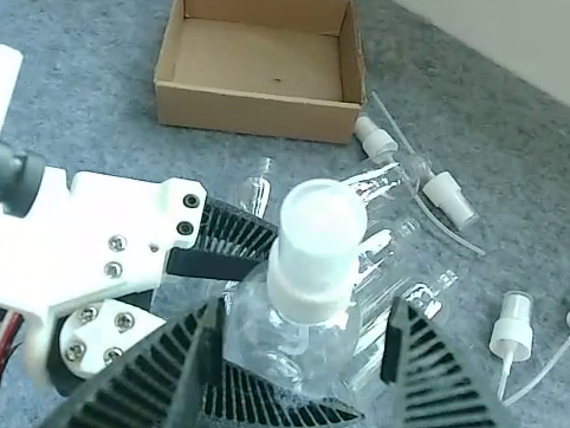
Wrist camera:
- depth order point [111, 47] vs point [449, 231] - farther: point [111, 47]
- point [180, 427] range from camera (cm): 9.1
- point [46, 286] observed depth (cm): 13.0
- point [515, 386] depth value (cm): 32.6
